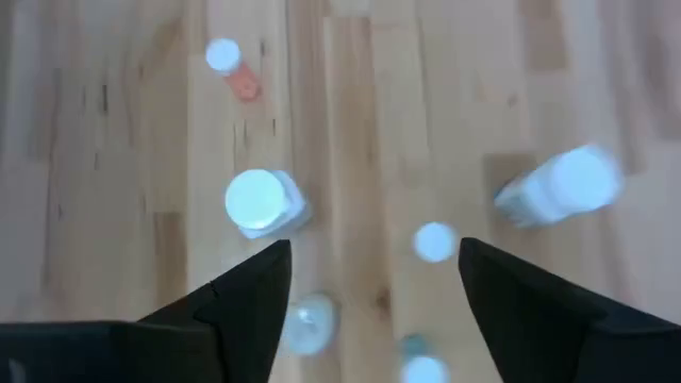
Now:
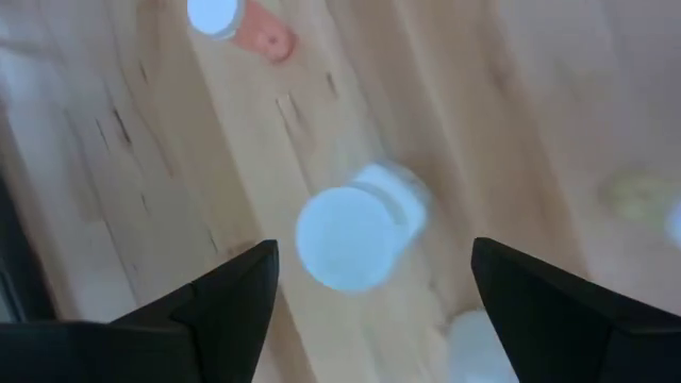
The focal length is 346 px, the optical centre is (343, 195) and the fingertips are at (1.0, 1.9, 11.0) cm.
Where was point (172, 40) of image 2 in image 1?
[176, 60]
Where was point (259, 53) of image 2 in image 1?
[235, 91]
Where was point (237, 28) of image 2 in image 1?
[231, 72]
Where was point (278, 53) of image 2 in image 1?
[247, 95]
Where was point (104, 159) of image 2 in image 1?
[76, 116]
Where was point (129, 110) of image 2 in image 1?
[117, 90]
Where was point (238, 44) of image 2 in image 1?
[227, 81]
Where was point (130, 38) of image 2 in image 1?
[143, 46]
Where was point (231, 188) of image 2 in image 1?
[177, 168]
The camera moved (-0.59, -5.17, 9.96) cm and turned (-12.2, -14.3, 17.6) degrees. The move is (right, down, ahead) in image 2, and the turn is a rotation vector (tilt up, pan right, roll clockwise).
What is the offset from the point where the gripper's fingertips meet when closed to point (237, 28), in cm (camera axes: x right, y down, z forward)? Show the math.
Match in image 1: (231, 72)
Lens distortion: small
Corrected for the turn = (231, 72) rotated by (12.2, 14.3, -17.6) degrees = (270, 22)
Parallax in x = 270 - 237 = 33 px
Pixels from centre = 270 - 343 = -73 px
Depth = (focal length * move right - pixels from centre * move ahead) / parallax = (346 * (-0.59) - (-73) * 9.96) / 33 = (-204.14 - (-727.08)) / 33 = 522.94 / 33 = 15.8 cm
Right of the camera = (x - centre x) * depth / focal length = (237 - 343) * 15.8 / 346 = -4.8 cm
Down from the camera = (y - centre y) * depth / focal length = (28 - 195) * 15.8 / 346 = -7.6 cm
From the fingertips = (right, down, depth) - fingertips = (-4.8, -7.6, 15.8) - (1.0, 1.9, 11.0) = (-5.8, -9.5, 4.8) cm
If I closed now, would that point be between the fingertips? no
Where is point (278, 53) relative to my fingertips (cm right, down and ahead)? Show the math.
Match in image 1: (247, 95)
Lens distortion: small
Corrected for the turn = (247, 95) rotated by (12.2, 14.3, -17.6) degrees = (293, 40)
Parallax in x = 293 - 278 = 15 px
Pixels from centre = 293 - 343 = -50 px
Depth = (focal length * move right - pixels from centre * move ahead) / parallax = (346 * (-0.59) - (-50) * 9.96) / 15 = (-204.14 - (-498)) / 15 = 293.86 / 15 = 19.6 cm
Right of the camera = (x - centre x) * depth / focal length = (278 - 343) * 19.6 / 346 = -3.7 cm
Down from the camera = (y - centre y) * depth / focal length = (53 - 195) * 19.6 / 346 = -8.0 cm
From the fingertips = (right, down, depth) - fingertips = (-3.7, -8.0, 19.6) - (1.0, 1.9, 11.0) = (-4.7, -9.9, 8.6) cm
If I closed now, would that point be between the fingertips? no
